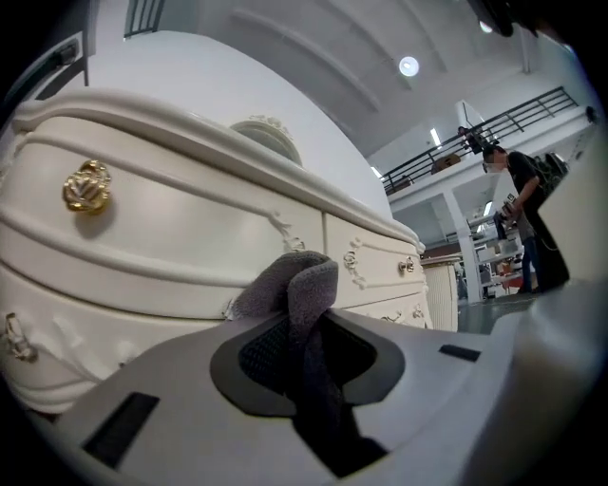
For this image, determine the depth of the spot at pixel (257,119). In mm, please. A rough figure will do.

667 mm.

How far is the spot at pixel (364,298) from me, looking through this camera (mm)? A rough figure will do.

176 mm.

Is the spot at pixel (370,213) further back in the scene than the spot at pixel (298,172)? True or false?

True.

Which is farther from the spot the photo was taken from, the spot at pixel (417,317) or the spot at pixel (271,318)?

The spot at pixel (417,317).

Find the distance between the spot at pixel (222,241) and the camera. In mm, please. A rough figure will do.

96 mm.

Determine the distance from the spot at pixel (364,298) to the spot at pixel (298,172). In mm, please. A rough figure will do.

176 mm.

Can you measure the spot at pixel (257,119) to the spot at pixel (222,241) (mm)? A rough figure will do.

930 mm.

